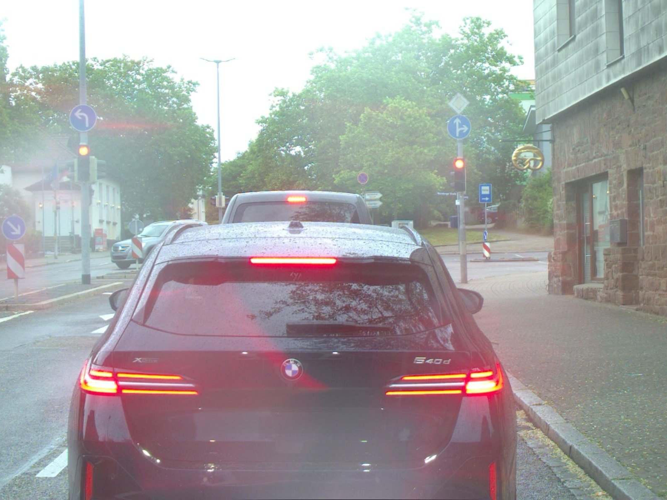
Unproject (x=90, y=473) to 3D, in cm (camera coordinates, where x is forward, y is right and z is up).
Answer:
(536, -91, -83)

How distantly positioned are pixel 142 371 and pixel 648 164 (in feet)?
54.4

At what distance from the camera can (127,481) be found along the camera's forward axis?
5.27 meters

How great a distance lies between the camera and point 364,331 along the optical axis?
5356 millimetres

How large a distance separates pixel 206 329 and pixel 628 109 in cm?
1763

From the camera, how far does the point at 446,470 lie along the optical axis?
5.32m

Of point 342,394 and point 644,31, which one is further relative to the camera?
point 644,31

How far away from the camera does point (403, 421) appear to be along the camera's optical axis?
17.4 feet

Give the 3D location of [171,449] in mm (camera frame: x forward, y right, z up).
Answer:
(5282, -598, -733)

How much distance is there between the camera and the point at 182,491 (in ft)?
17.4

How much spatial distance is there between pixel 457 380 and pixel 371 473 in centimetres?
47

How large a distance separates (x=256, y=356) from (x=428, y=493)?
82cm

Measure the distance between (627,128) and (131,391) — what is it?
1777 centimetres

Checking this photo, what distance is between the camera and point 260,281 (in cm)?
535

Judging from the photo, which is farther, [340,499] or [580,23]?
[580,23]

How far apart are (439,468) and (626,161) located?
1752 cm

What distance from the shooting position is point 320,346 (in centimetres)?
532

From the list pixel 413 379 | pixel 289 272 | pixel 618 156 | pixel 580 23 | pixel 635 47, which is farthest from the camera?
pixel 580 23

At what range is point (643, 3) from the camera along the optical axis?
20.0 meters

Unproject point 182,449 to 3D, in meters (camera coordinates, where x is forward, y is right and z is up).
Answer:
(5.29, -0.56, -0.73)

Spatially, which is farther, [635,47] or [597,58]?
[597,58]

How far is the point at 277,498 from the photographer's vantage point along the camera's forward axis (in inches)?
208

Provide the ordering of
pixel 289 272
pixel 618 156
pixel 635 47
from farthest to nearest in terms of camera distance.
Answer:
pixel 618 156, pixel 635 47, pixel 289 272
